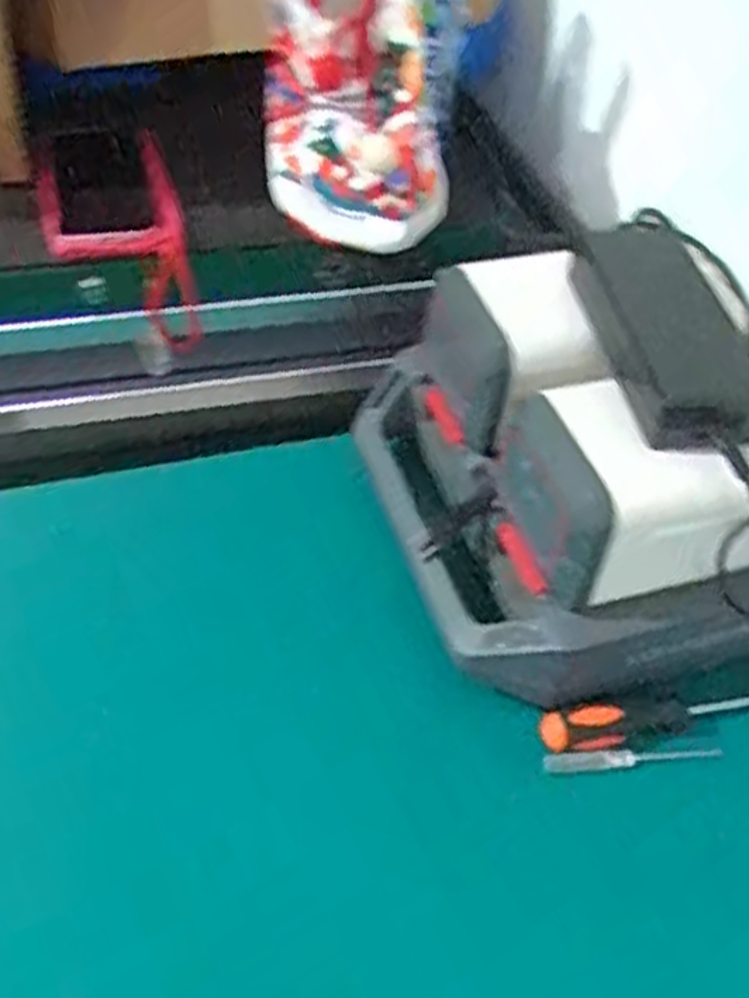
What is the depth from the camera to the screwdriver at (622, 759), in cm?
62.3
